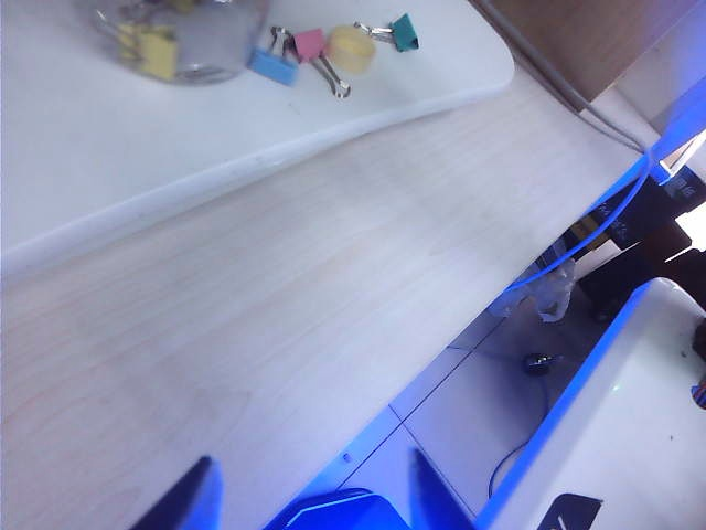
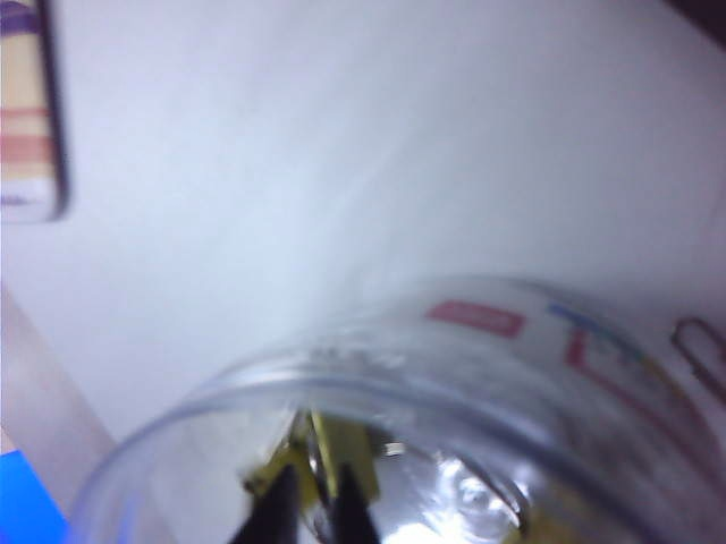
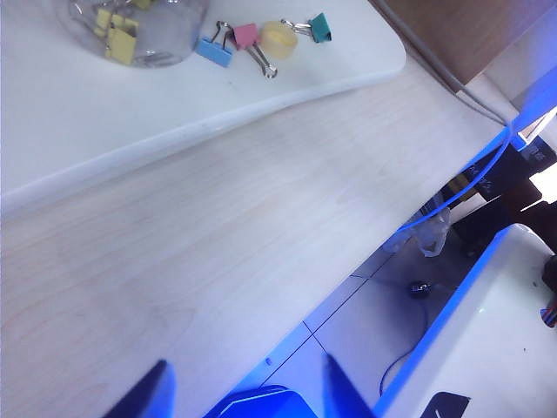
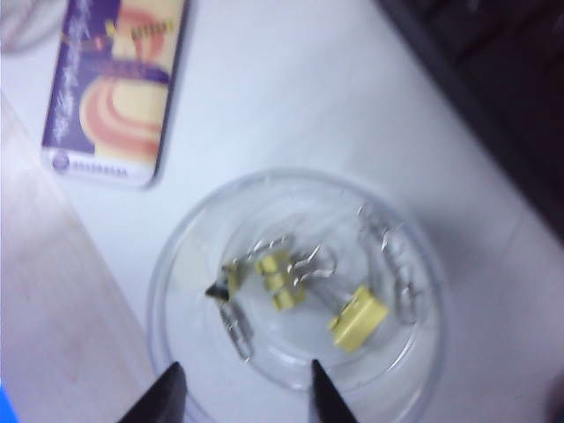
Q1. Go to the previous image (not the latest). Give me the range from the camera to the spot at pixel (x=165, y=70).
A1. 28.2 cm

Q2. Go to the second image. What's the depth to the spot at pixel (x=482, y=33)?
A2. 10.4 cm

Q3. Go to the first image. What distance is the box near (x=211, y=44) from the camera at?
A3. 29.9 cm

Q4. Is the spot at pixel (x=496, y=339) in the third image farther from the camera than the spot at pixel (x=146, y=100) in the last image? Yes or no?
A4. Yes

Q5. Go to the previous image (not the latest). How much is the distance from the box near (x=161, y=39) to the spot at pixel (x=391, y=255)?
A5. 120.8 cm

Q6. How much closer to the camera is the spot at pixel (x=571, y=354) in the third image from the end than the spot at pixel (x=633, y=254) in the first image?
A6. 133.9 cm

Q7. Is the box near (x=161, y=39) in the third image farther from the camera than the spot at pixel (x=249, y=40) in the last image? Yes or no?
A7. Yes

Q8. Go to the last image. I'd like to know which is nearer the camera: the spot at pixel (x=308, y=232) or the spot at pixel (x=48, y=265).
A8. The spot at pixel (x=308, y=232)

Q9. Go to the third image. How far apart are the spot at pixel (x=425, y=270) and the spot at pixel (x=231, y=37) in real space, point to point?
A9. 126.8 cm

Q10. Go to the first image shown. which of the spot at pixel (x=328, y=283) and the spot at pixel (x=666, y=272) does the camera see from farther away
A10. The spot at pixel (x=666, y=272)

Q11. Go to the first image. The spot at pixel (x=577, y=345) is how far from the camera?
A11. 146.5 cm

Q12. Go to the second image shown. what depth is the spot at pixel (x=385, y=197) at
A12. 11.7 cm

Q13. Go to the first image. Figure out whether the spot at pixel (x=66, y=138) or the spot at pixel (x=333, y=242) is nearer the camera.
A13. The spot at pixel (x=66, y=138)

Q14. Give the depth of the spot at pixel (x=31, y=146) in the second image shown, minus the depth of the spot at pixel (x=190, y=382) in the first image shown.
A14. -10.2 cm

